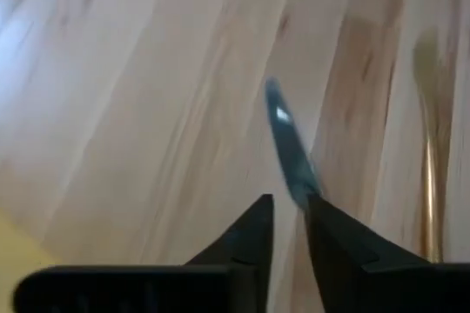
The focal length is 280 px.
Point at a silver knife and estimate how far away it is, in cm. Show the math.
Location: (285, 148)
Opposite edges: (276, 149), (301, 140)
Apparent span = sqrt((301 - 276)**2 + (149 - 140)**2) = 27 px
Actual span ~ 1.8 cm
Depth = focal length * actual span / apparent span = 280 * 1.8 / 27 = 18.7 cm
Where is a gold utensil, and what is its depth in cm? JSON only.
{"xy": [431, 174], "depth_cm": 18.0}
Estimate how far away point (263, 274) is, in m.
0.063
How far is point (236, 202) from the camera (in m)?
0.168
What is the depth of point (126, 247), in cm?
15.6
